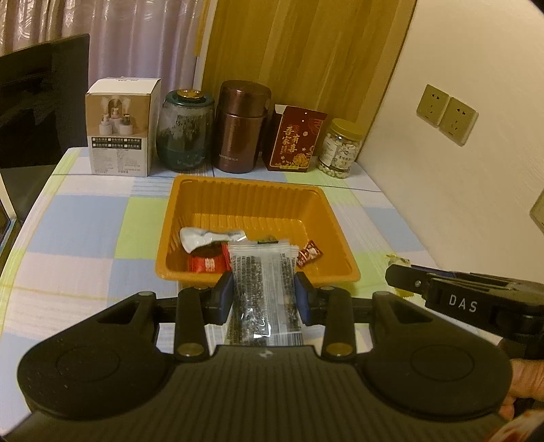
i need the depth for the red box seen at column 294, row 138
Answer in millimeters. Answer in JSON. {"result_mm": 564}
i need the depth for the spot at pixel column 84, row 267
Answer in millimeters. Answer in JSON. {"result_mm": 301}
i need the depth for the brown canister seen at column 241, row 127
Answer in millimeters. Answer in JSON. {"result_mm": 508}
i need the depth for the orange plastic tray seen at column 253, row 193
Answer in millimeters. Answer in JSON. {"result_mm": 453}
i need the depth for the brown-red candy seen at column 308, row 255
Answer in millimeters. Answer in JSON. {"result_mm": 407}
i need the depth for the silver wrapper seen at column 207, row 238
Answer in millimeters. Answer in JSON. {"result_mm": 357}
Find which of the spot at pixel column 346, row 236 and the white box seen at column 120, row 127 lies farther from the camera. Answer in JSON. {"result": "spot at pixel column 346, row 236"}
